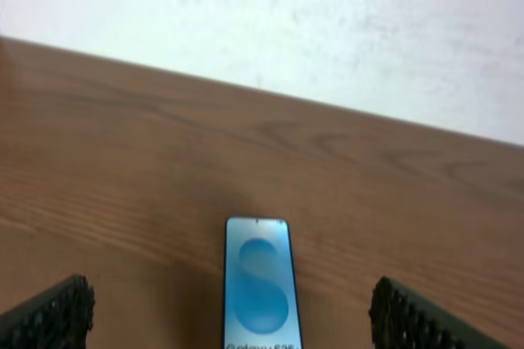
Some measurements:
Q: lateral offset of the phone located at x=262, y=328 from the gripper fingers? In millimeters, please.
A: Right: 27 millimeters
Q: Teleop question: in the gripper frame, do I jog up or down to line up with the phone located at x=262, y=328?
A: Down
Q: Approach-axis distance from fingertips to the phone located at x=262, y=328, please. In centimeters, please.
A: 14.2 centimeters
